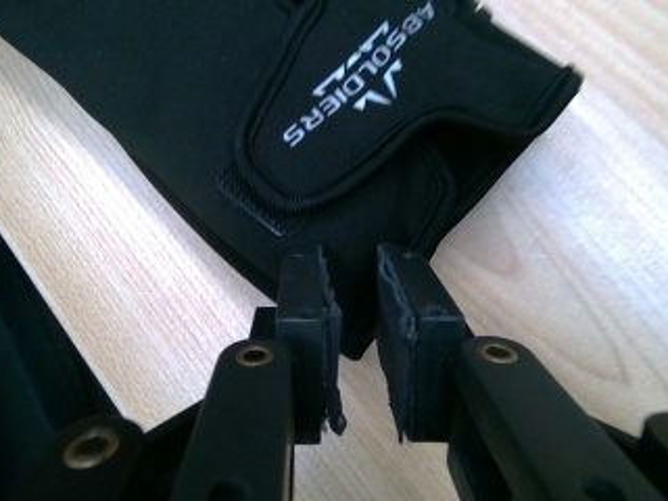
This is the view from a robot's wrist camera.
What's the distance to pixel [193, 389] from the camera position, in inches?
5.3 inches
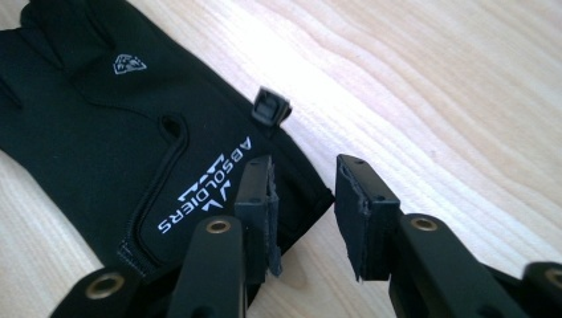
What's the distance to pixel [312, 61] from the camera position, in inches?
7.2 inches
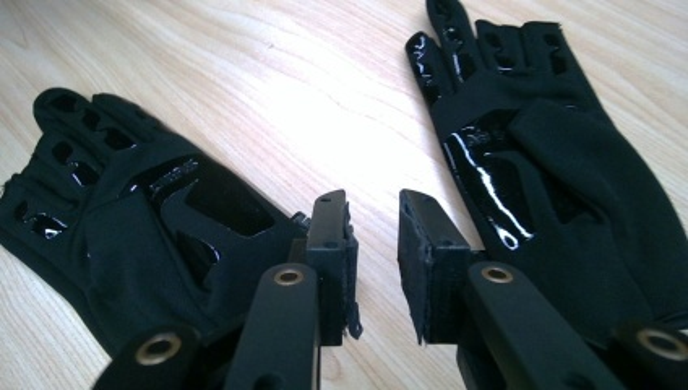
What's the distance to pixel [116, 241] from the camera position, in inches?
6.5 inches
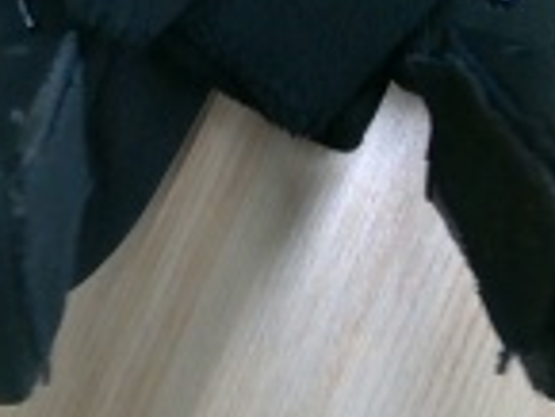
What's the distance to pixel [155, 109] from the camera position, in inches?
4.1 inches
